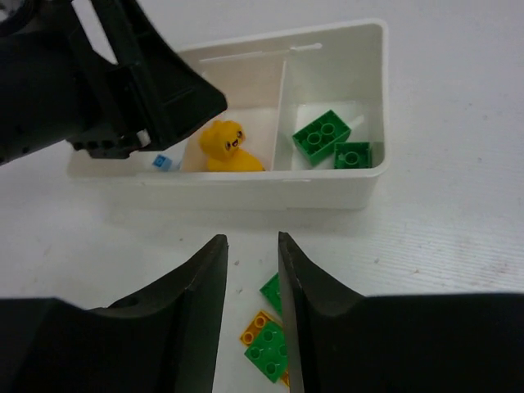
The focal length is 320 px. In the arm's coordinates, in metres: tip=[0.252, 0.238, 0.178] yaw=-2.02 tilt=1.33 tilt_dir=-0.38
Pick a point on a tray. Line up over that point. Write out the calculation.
Tray: pixel (246, 192)
Going straight down, the gripper lands at: (310, 293)
Gap right in the image ≈ -0.040 m
Gap up in the image ≈ 0.078 m
Image right, in the arm's axes = (cos(yaw), sin(yaw)) = (cos(-2.02), sin(-2.02)) = (-0.434, -0.901)
Image up, in the arm's axes = (-sin(yaw), cos(yaw)) = (0.901, -0.434)
Move = gap right × image right + gap up × image up = -0.040 × (-0.434, -0.901) + 0.078 × (0.901, -0.434) = (0.088, 0.002) m
Goal = tip + move = (0.252, 0.238) + (0.088, 0.002) = (0.340, 0.240) m
Distance to move = √(0.088² + 0.002²) = 0.088 m
Lined up already (within 0.02 m)? 0.088 ≥ 0.02, so no
